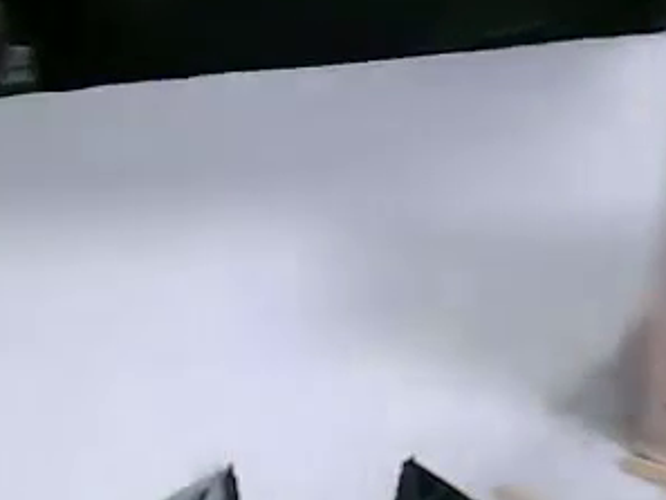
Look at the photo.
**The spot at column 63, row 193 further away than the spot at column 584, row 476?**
Yes

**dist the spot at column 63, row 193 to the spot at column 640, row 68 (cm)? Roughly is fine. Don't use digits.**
Twenty-seven centimetres

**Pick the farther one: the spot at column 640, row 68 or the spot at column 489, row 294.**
The spot at column 640, row 68

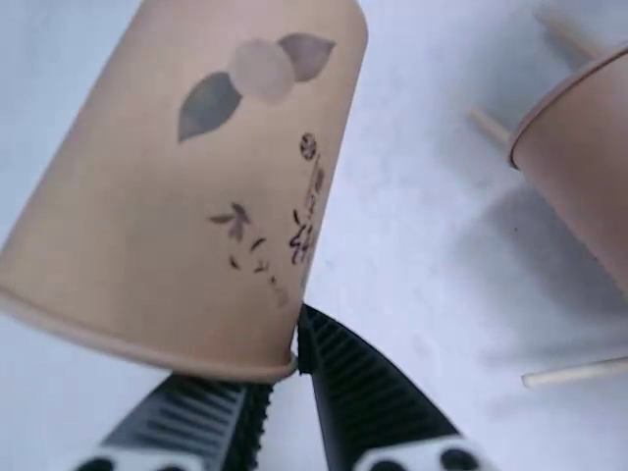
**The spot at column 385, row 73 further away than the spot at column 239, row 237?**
Yes

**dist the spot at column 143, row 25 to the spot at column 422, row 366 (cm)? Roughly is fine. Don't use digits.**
Eighteen centimetres

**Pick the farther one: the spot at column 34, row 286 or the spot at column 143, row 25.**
The spot at column 143, row 25

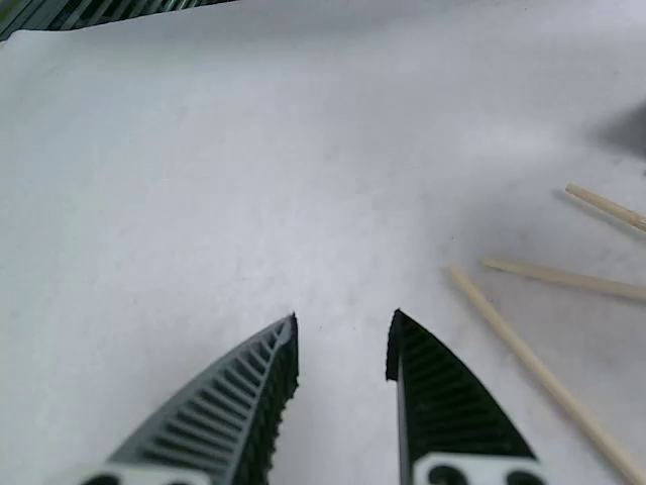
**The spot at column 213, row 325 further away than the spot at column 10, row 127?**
No

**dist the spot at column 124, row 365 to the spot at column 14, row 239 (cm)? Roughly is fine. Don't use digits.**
Fourteen centimetres

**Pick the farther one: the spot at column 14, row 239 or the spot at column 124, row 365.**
The spot at column 14, row 239

